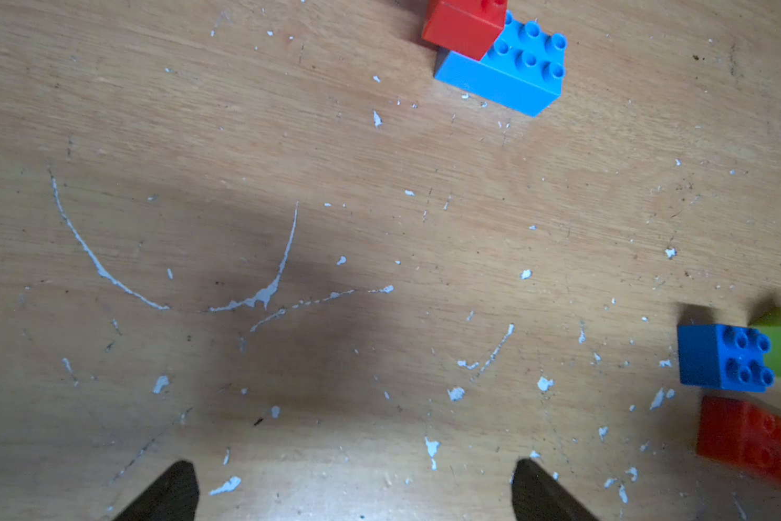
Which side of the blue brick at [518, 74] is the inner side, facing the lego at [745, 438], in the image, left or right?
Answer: Right
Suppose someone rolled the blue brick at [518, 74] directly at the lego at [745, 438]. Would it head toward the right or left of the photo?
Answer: Right
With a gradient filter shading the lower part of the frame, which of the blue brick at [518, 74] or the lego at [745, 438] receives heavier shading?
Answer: The lego
